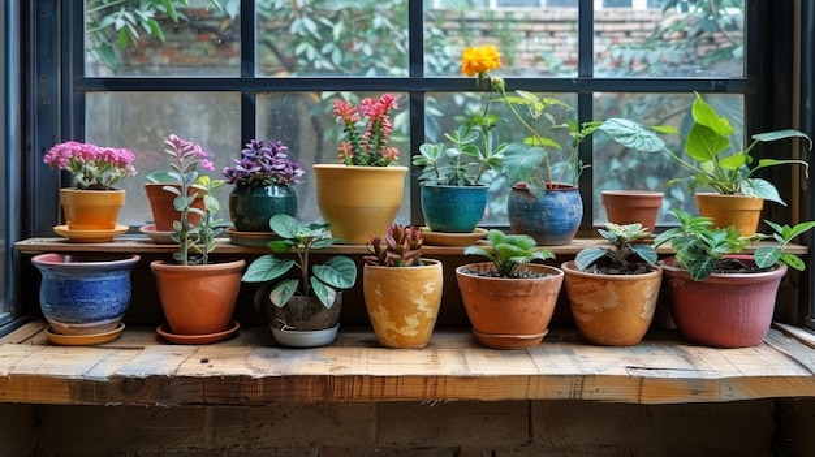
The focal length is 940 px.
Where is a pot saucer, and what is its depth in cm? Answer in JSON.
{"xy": [197, 337], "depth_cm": 128.9}
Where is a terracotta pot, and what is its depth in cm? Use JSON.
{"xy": [723, 305], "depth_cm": 127.9}
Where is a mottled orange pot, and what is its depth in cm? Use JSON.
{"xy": [509, 305], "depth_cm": 125.5}
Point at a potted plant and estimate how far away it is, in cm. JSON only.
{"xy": [192, 264], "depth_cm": 130.2}
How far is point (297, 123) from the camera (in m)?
1.484
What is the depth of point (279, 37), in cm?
149.4
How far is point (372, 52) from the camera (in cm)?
150.2
